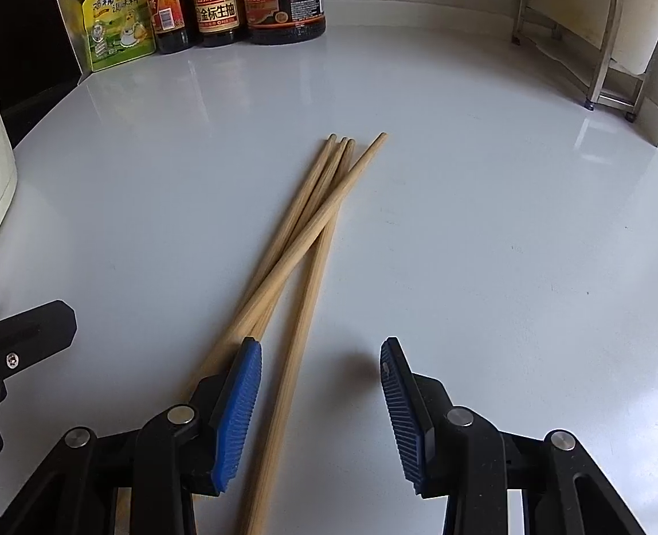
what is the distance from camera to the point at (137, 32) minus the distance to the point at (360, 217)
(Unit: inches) 8.0 in
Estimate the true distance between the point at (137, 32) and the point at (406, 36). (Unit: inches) 15.3 in
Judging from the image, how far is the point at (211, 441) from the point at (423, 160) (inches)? 7.5 in
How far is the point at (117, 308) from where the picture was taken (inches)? 5.8 in
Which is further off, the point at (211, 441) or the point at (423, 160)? the point at (423, 160)
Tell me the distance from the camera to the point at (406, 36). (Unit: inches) 14.8 in
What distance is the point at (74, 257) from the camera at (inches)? 6.6 in
